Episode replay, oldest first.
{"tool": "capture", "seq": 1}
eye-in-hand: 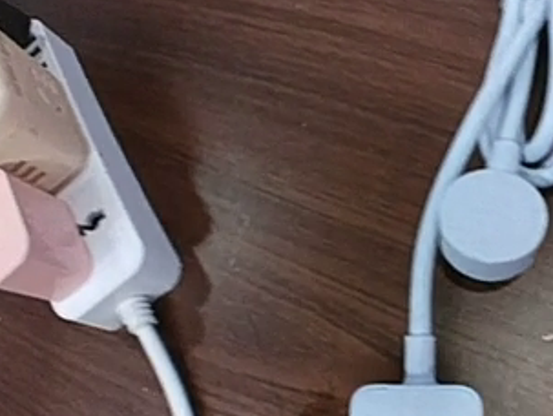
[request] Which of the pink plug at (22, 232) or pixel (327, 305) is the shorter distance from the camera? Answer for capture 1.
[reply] The pink plug at (22, 232)
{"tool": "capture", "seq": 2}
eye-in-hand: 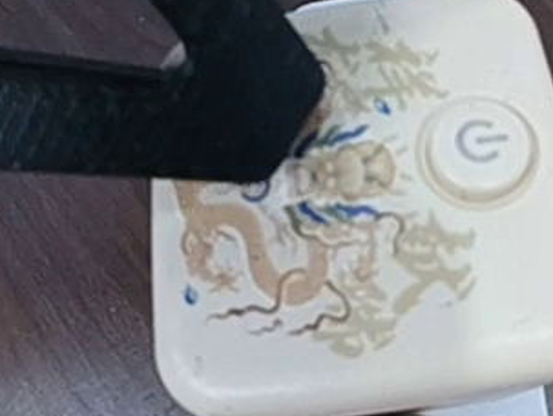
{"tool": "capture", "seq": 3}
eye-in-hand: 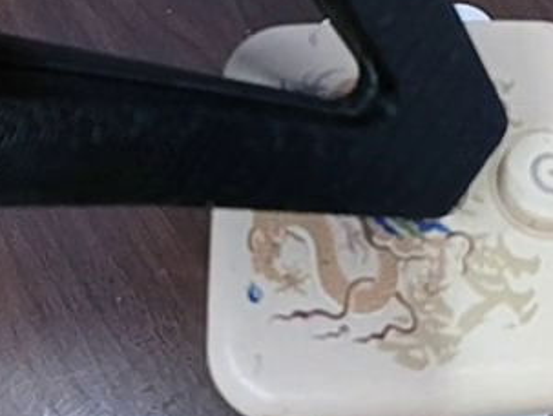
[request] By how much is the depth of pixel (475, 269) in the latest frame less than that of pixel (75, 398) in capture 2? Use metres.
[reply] 0.105 m
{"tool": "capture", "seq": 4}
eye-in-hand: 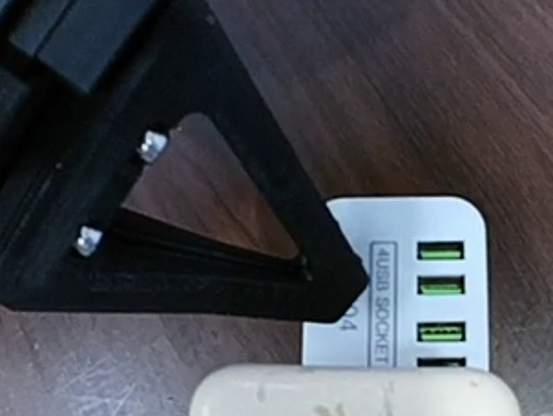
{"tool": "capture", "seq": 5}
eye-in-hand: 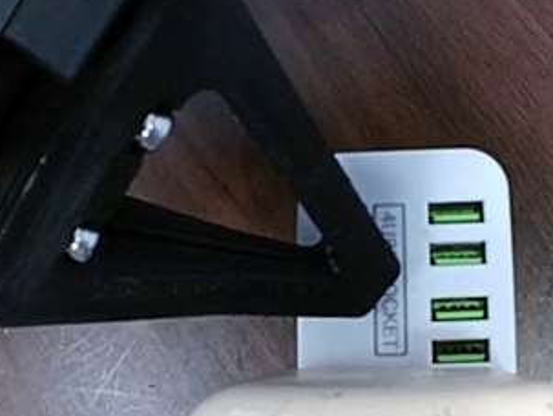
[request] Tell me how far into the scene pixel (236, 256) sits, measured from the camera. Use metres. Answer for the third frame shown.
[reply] Around 0.076 m
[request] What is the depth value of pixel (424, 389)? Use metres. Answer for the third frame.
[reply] Around 0.067 m
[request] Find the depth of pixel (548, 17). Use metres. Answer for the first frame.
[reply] Around 0.218 m
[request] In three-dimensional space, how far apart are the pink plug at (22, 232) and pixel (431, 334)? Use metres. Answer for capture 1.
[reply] Around 0.145 m
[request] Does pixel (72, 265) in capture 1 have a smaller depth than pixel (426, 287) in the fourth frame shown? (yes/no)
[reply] No
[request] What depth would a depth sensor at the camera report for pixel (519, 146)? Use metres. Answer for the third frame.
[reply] Around 0.072 m
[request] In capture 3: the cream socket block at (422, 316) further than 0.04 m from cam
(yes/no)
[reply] Yes
